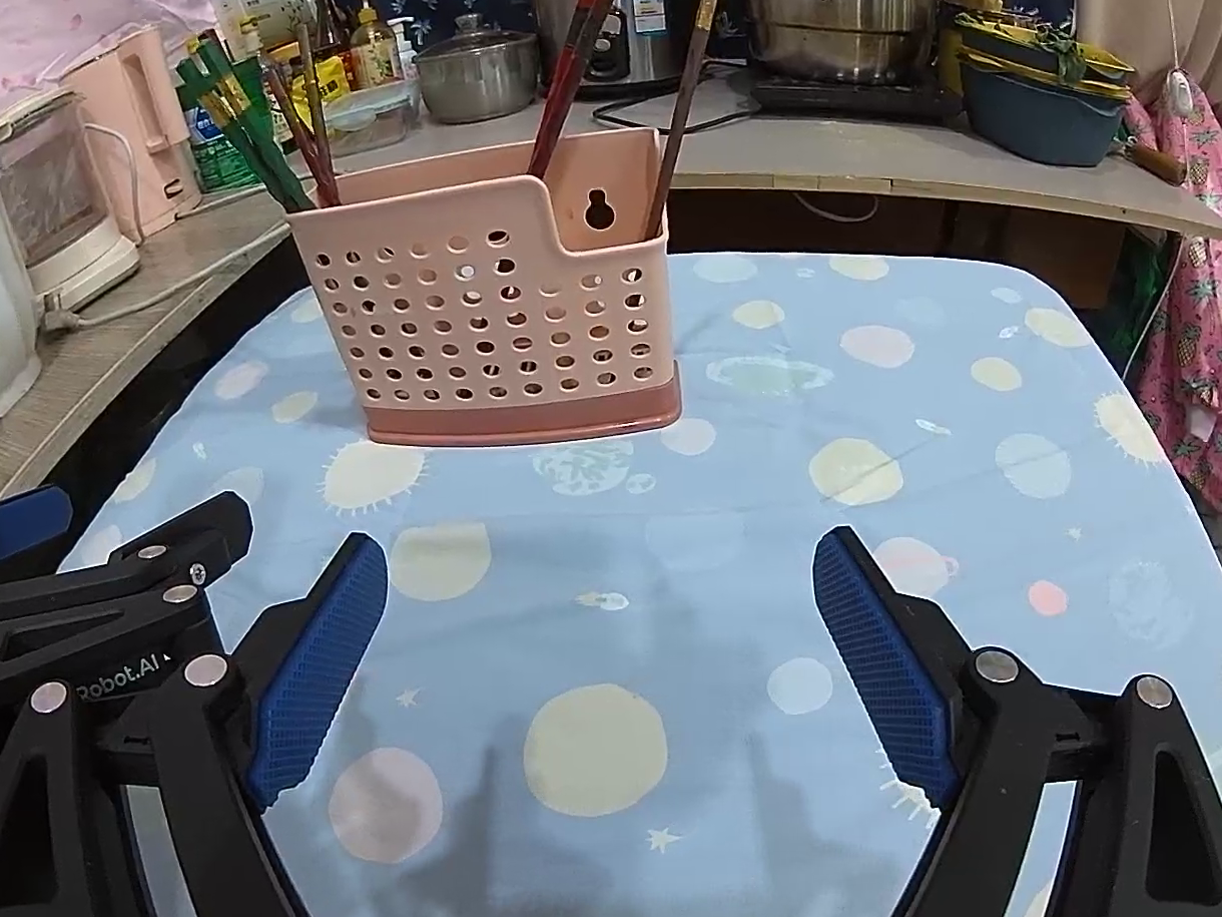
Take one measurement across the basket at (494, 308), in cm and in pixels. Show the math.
Physical span: about 16.1 cm
Edges: (469, 151), (506, 444)
Span in the image = sqrt((506 - 469)^2 + (444 - 151)^2) = 295 px
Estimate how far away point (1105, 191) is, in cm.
50.0
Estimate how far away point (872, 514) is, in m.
0.264
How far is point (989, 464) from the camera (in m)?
0.274
